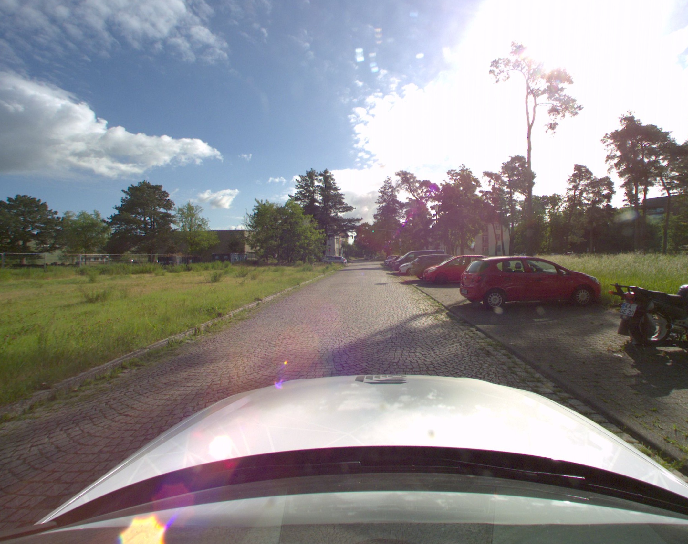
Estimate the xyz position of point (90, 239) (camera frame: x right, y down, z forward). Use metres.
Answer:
(-56.06, -7.42, 76.88)

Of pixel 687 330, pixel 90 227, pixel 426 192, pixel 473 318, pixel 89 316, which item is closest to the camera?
pixel 687 330

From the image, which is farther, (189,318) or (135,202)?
(135,202)

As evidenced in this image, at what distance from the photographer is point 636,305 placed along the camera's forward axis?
430cm

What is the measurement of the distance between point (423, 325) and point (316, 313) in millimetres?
2948

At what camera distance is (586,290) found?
319 inches

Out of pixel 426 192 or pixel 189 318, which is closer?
pixel 189 318

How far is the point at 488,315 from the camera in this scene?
7.56 m

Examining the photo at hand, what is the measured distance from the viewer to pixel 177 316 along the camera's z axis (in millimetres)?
7812

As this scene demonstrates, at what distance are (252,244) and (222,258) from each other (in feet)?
19.1

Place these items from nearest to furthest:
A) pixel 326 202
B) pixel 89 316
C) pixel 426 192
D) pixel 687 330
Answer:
pixel 687 330
pixel 89 316
pixel 426 192
pixel 326 202

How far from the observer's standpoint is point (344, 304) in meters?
9.44

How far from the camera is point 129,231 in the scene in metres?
69.6

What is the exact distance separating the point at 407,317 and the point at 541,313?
3.48 m

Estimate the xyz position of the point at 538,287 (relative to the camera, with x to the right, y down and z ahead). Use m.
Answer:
(5.43, 0.43, 8.19)

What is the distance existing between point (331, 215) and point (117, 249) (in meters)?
45.0

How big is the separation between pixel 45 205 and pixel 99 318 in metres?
100

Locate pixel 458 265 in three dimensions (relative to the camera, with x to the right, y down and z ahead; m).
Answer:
(6.07, -0.32, 15.76)

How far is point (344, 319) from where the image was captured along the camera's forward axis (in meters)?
7.26

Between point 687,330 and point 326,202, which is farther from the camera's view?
point 326,202

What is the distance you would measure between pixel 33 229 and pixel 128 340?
322ft

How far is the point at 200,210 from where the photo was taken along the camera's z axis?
255ft

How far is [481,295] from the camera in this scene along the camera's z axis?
8.34m
